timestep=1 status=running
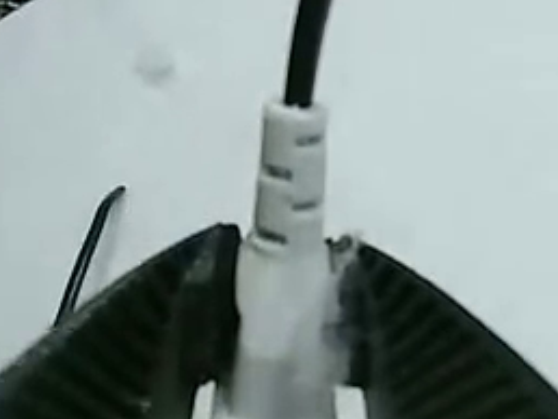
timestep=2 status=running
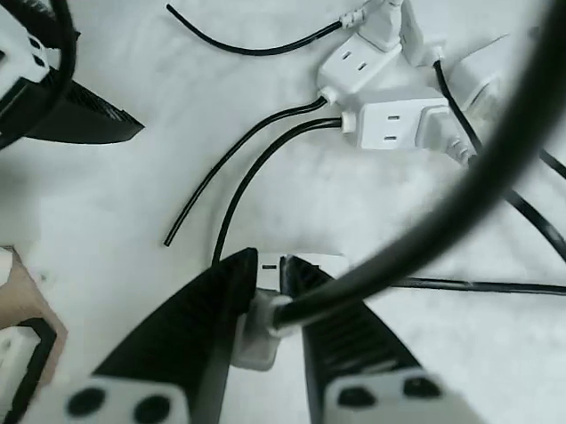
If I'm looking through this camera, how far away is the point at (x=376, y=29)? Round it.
The camera is 26 centimetres from the point at (x=376, y=29).
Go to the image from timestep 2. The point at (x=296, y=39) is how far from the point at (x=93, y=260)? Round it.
They're about 19 centimetres apart.
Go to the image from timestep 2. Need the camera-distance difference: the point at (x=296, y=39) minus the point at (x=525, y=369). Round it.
By about 8 centimetres.
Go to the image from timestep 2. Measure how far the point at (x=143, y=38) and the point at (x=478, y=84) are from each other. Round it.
Looks like 22 centimetres.
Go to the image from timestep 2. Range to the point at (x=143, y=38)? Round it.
I'd say 28 centimetres.
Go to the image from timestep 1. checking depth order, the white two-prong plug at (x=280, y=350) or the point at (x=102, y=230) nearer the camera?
It looks like the white two-prong plug at (x=280, y=350) is nearer.
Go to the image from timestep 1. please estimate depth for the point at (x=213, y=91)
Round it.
It's about 40 centimetres away.
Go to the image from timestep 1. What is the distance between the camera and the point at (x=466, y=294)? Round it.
30 centimetres from the camera.
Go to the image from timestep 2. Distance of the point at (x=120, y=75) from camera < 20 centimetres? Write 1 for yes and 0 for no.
0
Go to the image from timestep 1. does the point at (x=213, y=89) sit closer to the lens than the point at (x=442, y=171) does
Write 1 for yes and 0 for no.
0
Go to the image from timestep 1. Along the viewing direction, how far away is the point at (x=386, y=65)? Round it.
37 centimetres from the camera.
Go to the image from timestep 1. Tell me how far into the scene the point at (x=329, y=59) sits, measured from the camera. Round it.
Around 39 centimetres.
